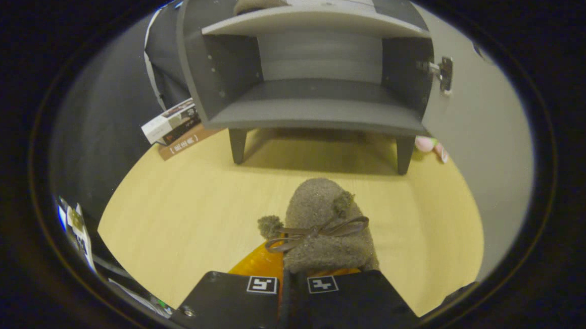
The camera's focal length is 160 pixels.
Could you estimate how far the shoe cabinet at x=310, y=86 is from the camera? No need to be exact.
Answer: 32 cm.
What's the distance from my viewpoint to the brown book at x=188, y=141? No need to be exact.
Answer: 41 cm.
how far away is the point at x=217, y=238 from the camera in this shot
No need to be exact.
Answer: 20 cm.
